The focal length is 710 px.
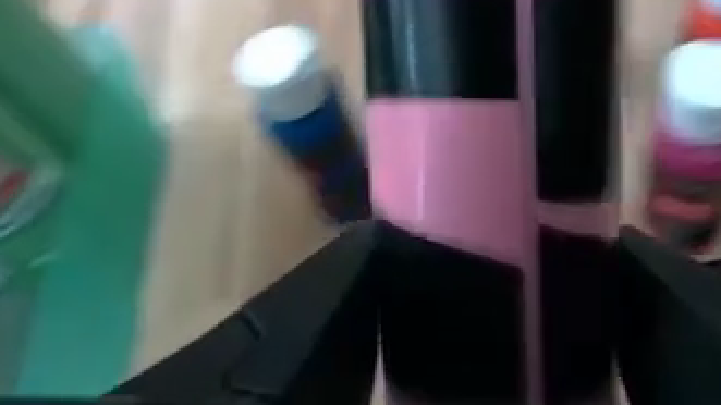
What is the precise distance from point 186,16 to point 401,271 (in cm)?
36.5

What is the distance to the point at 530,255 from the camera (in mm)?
85

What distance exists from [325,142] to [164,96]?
0.520ft

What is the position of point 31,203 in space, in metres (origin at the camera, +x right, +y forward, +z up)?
(-0.122, 0.278, 0.000)

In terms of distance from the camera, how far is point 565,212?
8.5 cm

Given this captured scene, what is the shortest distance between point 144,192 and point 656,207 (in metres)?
0.228

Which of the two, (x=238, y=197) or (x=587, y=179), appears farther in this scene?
(x=238, y=197)

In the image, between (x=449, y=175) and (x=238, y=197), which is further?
(x=238, y=197)

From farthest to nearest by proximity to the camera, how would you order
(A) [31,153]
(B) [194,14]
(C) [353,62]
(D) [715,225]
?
(B) [194,14] → (C) [353,62] → (A) [31,153] → (D) [715,225]

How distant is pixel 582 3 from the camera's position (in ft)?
0.257

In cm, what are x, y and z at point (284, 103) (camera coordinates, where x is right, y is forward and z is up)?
(-2.6, 24.8, 3.5)

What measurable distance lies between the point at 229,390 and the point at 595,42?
0.055 meters

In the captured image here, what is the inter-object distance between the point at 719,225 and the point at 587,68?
0.203 metres

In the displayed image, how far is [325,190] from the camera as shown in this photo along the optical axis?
0.293 meters

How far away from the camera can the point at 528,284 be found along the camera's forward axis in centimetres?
8.6

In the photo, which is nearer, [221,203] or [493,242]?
[493,242]

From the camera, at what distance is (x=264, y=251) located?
0.326 meters

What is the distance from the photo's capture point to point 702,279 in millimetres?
82

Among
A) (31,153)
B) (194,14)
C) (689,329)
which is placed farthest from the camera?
(194,14)

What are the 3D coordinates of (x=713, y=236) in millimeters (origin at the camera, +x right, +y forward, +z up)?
(135, 258, -13)

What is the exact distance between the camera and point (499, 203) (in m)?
0.083

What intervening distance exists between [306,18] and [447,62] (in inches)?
12.86

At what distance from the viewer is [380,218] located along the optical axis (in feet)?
0.308
